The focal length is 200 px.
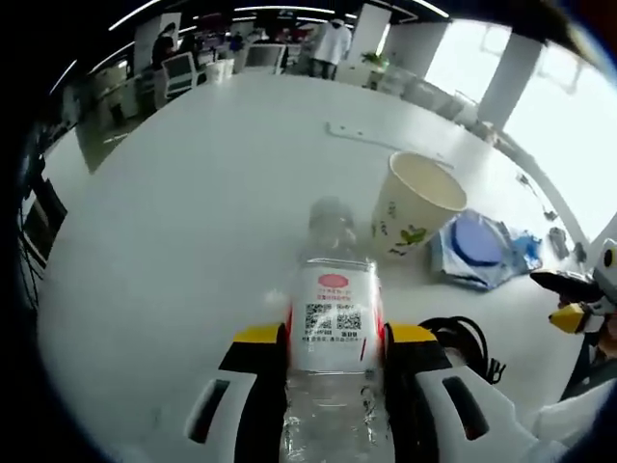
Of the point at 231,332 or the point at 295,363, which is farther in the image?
the point at 231,332

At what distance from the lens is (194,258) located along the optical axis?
14.4 centimetres

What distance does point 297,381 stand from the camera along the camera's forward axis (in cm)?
7.3

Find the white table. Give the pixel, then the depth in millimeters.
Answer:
[193,212], 169 millimeters

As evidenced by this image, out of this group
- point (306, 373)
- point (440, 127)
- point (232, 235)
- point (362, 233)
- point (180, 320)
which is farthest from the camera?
point (440, 127)

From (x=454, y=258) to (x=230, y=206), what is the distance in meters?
0.238

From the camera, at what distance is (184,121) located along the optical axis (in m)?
0.281

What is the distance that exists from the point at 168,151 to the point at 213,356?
29.0 centimetres

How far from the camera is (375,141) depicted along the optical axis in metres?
0.339

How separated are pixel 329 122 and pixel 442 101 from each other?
4.126 feet

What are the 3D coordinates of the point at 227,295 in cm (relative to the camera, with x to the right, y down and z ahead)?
(-7.5, 4.3, 13.5)

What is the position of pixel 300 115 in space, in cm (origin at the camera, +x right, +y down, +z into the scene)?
(-5.6, -24.1, 34.9)

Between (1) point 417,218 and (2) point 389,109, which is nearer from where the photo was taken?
(1) point 417,218

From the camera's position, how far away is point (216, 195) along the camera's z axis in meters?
0.188

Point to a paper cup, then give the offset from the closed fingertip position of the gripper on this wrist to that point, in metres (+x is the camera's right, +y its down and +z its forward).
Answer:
(415, 203), offset (0.060, -0.074, 0.002)

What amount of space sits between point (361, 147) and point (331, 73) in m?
2.553

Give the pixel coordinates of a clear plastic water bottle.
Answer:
(334, 308)

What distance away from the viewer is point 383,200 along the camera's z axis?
0.501ft

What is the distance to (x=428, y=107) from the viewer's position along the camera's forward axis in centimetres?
108.2

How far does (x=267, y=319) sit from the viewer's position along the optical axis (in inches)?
5.21
